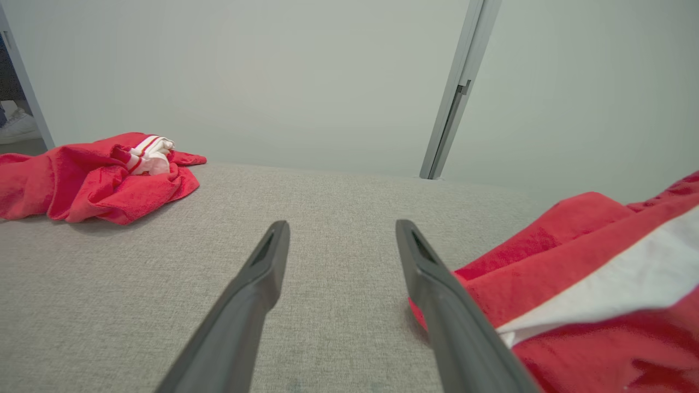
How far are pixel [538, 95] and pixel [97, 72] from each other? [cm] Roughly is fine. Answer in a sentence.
The actual distance between pixel [538, 95] and pixel [97, 72] is close to 102cm.

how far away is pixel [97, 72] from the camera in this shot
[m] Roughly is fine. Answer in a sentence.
From where the picture was taken, pixel [97, 72] is about 0.56m away.

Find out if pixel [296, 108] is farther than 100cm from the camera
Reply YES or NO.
NO.

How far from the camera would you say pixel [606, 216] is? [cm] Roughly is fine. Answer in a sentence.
Measured from the camera, pixel [606, 216] is 18cm away.

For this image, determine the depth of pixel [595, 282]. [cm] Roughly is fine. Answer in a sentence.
Relative to the camera, pixel [595, 282] sits at a depth of 15cm.

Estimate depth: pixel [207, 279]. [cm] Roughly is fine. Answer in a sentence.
Relative to the camera, pixel [207, 279] sits at a depth of 21cm.

